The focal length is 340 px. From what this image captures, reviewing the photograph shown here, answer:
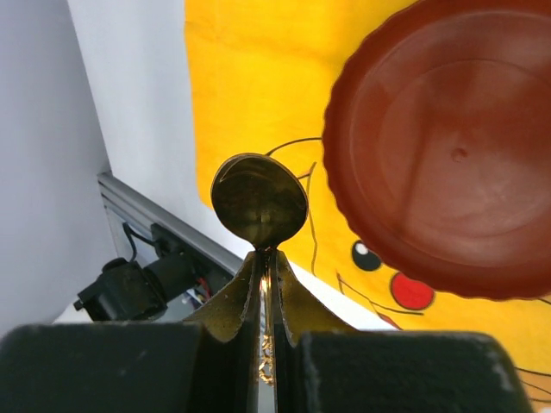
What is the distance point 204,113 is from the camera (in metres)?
0.35

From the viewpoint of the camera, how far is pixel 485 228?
203mm

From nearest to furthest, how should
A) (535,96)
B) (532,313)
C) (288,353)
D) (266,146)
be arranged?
1. (288,353)
2. (535,96)
3. (532,313)
4. (266,146)

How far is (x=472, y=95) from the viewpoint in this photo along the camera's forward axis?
0.595 ft

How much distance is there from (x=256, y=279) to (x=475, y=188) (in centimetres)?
15.9

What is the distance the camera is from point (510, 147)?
0.588 feet

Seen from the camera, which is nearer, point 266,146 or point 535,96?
point 535,96

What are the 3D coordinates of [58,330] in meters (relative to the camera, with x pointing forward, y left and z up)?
(0.033, 0.022, -0.012)

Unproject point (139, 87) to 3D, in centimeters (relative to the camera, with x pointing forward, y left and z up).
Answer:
(43.2, 17.5, 15.3)

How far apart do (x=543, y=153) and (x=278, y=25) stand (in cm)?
19.1

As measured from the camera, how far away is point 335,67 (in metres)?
0.23

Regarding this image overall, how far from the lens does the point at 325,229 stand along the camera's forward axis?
300 mm

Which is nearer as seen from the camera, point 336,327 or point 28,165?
point 336,327

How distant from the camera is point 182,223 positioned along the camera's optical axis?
0.50m

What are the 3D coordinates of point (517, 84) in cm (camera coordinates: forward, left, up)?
(16.7, -12.1, 6.1)

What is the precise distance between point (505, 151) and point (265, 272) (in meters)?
0.15

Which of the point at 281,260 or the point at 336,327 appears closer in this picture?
the point at 336,327

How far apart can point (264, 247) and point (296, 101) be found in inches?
6.47

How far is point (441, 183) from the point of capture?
21.1cm

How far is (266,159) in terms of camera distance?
12.0 centimetres

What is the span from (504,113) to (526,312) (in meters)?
0.12

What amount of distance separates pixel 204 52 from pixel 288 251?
20.9 centimetres

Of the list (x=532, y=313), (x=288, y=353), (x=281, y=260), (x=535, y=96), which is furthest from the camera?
(x=532, y=313)
